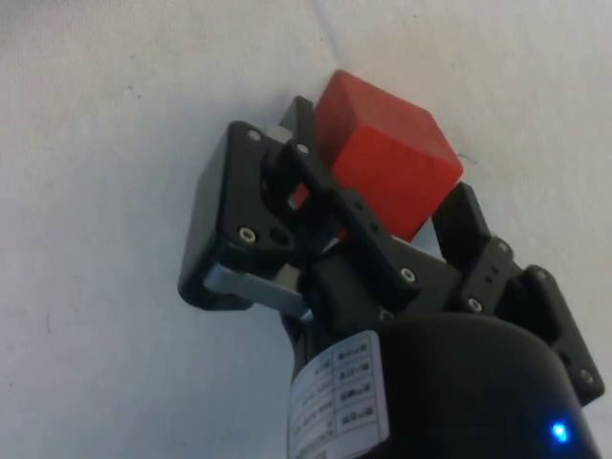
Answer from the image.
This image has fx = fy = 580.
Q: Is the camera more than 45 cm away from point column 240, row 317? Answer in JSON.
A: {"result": false}
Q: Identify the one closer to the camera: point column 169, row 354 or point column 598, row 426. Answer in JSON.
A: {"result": "point column 169, row 354"}
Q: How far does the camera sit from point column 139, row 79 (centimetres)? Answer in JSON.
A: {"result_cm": 23.4}
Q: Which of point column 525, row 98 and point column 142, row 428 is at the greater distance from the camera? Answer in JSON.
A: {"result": "point column 142, row 428"}
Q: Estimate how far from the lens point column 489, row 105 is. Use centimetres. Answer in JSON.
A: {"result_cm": 26.3}
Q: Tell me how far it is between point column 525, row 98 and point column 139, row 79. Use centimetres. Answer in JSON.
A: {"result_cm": 16.8}
